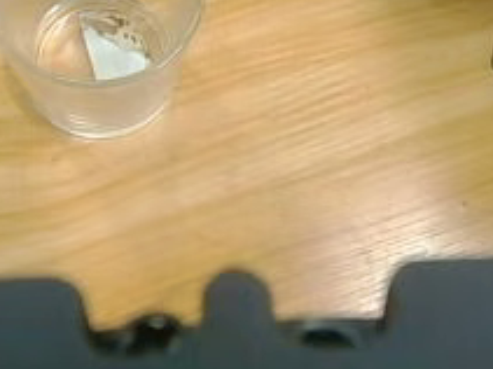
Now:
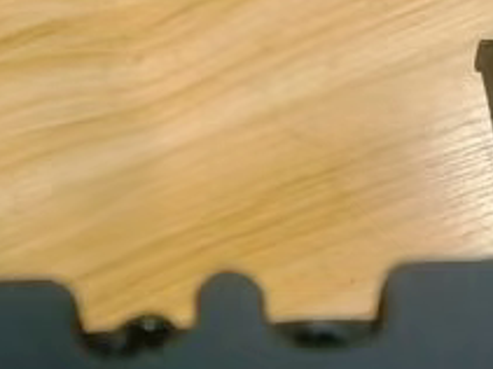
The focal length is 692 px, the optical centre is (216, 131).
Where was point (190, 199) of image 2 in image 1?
[96, 296]
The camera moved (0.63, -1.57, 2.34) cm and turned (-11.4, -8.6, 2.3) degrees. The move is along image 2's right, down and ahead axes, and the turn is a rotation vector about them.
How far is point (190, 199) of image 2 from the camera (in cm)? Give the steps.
Same point in image 1: (96, 296)
Lens distortion: small
Without the rotation = (96, 296) rotated by (11.4, 8.6, -2.3) degrees = (207, 156)
Shift in y = 156 - 199 = -43 px
Pixels from centre = 156 - 131 = 25 px
Depth = (focal length · move down - pixels from centre · move ahead) / shift = (692 · (-1.57) - 25 · 2.34) / (-43) = (-1086.44 - 58.5) / (-43) = -1144.94 / (-43) = 26.6 cm
